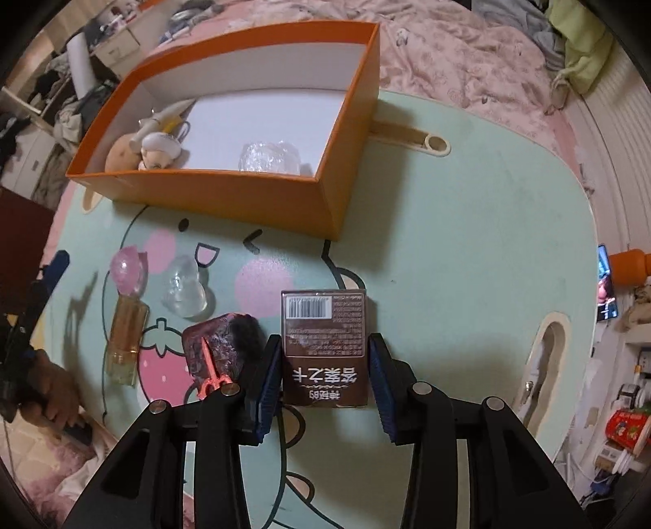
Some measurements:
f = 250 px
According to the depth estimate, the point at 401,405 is three inches from the camera.
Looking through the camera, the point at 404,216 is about five inches away.
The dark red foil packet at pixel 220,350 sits four inches from the camera.
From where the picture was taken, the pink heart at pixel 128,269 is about six inches away.
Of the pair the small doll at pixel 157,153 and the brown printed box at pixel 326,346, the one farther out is the small doll.
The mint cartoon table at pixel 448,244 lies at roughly five inches from the camera.
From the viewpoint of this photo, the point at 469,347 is four inches away.
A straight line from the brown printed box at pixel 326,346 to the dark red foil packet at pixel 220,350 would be two inches long.
